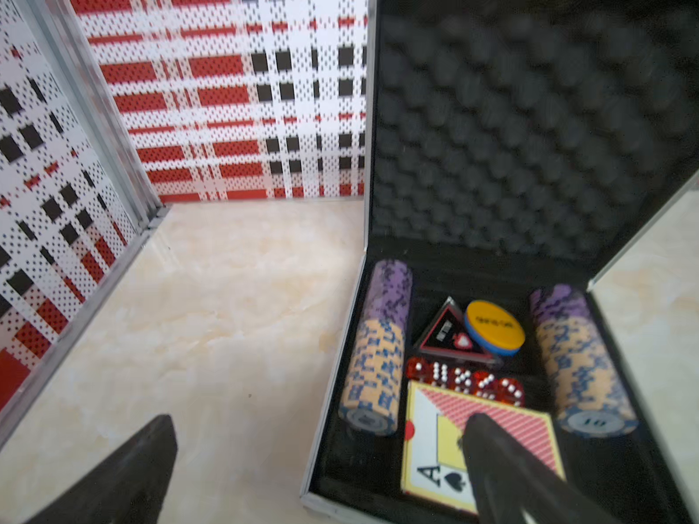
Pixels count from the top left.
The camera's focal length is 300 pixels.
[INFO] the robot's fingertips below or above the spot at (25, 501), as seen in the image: above
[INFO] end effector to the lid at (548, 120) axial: 15 cm
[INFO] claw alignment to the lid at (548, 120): 16 cm to the right, then 8 cm up
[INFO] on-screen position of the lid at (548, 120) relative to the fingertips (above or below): above
